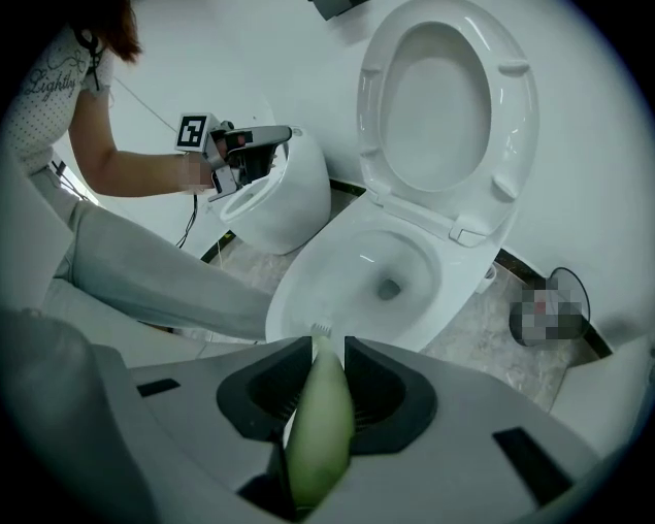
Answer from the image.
Relative to the camera, the point at 205,151 sits at a depth of 172 millimetres.
Relative to the camera, the point at 335,219 sits at a depth of 426 millimetres.
Relative to the camera, the point at 280,390 sits at a depth of 69 millimetres.
Relative to the camera, the point at 251,261 sits at a depth of 1092 millimetres.
Relative to the camera, the point at 341,182 sits at a depth of 1086 millimetres.
Relative to the camera, the point at 285,310 sits at a depth of 330 millimetres.
In this image, the depth of the point at 413,247 is roughly 393 millimetres.
The straight-line distance between the point at 280,390 and the point at 335,219 is 407 millimetres.
